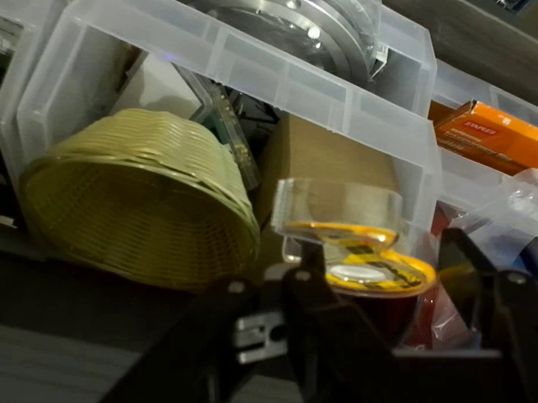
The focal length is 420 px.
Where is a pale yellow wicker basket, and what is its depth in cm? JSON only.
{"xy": [140, 196], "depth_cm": 38.8}
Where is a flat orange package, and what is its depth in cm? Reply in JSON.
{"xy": [527, 146], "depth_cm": 44.8}
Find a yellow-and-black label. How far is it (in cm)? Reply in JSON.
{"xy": [377, 273], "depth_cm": 16.4}
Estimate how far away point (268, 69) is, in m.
0.30
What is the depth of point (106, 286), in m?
0.47
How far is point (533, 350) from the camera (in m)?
0.09
